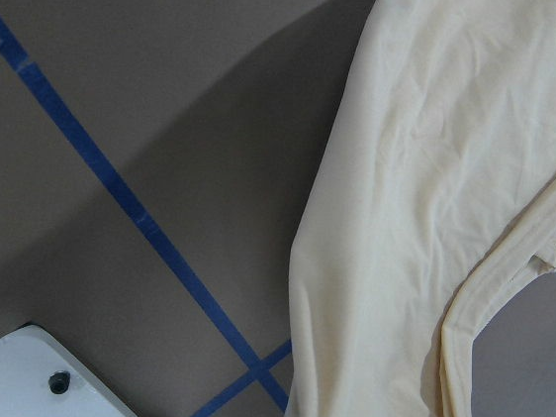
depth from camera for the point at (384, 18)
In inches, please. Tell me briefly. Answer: I'd estimate 11 inches.
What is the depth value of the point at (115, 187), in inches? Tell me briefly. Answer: The depth is 10 inches.
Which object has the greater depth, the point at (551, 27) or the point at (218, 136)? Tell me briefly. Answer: That's the point at (551, 27).
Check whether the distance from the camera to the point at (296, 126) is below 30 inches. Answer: yes
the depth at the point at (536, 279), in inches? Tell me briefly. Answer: Roughly 16 inches from the viewpoint.
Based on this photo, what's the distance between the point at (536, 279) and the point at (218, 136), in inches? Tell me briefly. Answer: Estimated: 13 inches.
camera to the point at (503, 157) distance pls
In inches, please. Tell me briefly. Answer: Somewhere near 14 inches.
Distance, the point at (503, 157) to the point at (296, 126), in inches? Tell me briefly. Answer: I get 6 inches.
